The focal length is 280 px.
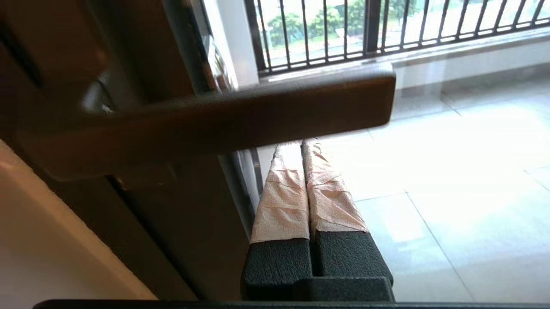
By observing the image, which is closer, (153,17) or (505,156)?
(153,17)

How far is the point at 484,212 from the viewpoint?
4.224ft

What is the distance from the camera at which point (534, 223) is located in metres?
1.228

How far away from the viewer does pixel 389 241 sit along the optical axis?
1225mm

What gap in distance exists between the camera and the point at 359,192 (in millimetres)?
1421

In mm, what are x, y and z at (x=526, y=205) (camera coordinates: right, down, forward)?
(1164, 218, 1291)

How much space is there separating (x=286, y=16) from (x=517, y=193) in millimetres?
1492

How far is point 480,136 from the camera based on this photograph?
5.291 ft

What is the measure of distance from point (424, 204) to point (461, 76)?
3.561 feet

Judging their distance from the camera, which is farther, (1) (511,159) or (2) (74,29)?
(1) (511,159)

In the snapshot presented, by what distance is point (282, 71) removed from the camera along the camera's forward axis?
1.813 m

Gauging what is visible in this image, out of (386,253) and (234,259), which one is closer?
(234,259)

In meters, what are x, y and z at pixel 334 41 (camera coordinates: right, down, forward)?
(0.363, -0.722, 1.729)

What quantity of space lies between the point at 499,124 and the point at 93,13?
2.098 meters

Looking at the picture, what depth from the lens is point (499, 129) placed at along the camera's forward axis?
1632 mm

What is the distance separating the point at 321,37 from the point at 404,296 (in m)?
1.429

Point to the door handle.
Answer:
(223,120)

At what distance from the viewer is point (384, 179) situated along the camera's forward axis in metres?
1.468
